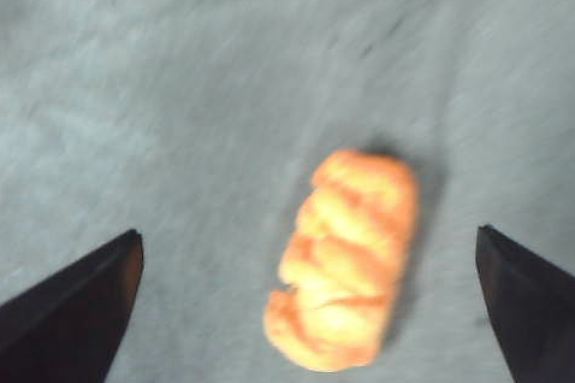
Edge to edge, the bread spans 6 cm.
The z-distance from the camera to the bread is 25 cm.
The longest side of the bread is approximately 11 cm.
